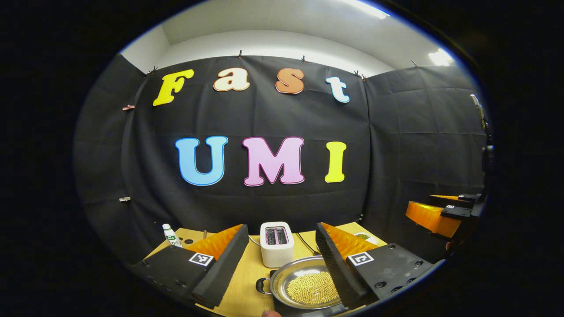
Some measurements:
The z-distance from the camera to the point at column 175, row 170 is 66.0 centimetres.
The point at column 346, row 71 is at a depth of 83.4 centimetres.
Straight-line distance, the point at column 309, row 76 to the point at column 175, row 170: 109.1 centimetres.
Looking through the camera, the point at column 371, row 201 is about 82.4 centimetres away.
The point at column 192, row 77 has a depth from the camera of 64.4 centimetres.
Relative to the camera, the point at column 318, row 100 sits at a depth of 80.5 centimetres.
